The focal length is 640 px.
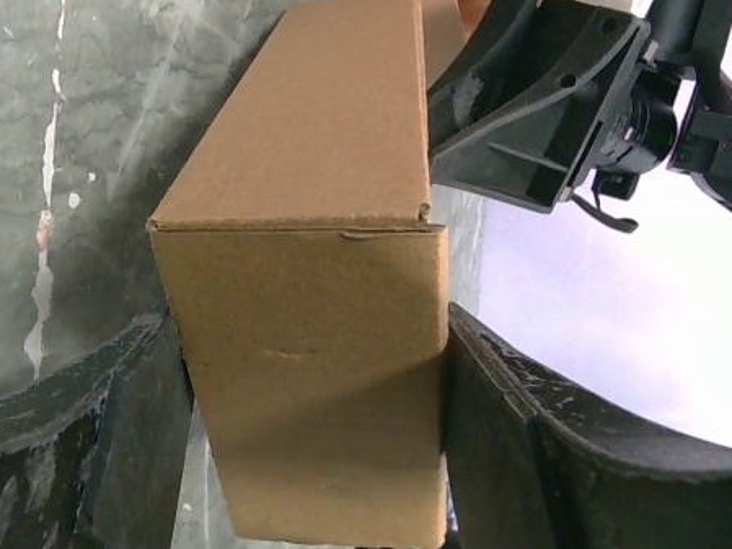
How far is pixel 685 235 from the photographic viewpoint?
0.689m

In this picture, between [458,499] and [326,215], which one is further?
[458,499]

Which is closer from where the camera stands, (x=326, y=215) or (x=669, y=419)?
(x=326, y=215)

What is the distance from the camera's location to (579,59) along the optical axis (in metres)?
0.297

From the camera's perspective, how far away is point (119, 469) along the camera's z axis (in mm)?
93

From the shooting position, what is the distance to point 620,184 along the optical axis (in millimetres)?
422

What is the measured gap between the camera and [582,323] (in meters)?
0.729

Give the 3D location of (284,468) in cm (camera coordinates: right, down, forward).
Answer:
(-1.8, 4.1, 13.7)

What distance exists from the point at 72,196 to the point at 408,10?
0.451 feet

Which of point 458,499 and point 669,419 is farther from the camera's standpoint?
point 669,419

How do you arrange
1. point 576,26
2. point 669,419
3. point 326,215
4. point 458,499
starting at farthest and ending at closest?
point 669,419 > point 576,26 > point 458,499 > point 326,215

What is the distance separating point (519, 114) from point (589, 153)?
5.2 centimetres

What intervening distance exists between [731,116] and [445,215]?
22.7 centimetres

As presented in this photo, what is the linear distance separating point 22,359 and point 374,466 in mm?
91

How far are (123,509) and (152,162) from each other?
12.2 centimetres

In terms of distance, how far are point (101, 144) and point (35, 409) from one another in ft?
0.355

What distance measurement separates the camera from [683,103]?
0.394 metres

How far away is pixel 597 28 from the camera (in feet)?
0.979

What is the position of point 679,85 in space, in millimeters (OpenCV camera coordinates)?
(187, -113, 385)

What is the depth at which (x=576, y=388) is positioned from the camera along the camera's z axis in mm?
101

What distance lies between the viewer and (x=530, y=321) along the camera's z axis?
0.749 m

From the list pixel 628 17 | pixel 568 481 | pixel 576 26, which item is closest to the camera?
pixel 568 481

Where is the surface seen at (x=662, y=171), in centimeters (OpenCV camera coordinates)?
(31.6, -11.0, 69.4)
